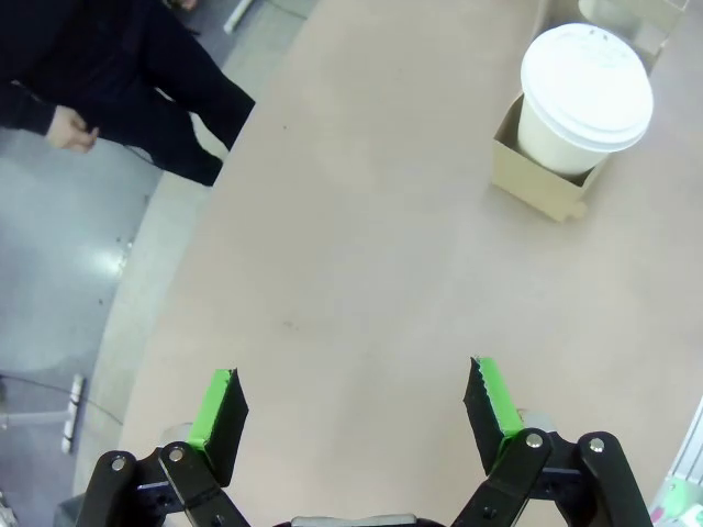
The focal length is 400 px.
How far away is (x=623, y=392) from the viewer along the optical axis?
303 mm

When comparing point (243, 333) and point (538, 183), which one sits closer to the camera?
point (538, 183)

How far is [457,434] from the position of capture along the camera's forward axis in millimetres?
346

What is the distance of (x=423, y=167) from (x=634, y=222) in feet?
0.75

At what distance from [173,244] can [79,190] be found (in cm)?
93.4

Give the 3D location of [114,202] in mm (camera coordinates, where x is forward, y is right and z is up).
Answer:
(1807, -1233, 348)

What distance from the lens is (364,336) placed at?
0.39 meters

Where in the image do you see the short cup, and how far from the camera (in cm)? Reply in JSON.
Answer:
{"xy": [582, 99], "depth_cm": 19.3}

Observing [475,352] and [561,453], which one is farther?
[475,352]

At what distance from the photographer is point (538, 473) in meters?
0.08

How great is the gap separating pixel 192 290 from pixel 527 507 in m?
0.44

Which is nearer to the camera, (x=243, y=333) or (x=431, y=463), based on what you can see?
(x=431, y=463)

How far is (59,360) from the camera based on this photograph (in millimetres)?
1824

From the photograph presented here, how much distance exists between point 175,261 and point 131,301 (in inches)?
13.19

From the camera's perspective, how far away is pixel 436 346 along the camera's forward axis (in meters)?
0.37

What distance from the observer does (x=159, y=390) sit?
45.1 centimetres

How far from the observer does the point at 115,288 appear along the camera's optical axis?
1717 mm

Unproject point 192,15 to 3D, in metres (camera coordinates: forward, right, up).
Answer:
(1.844, -0.914, 1.464)
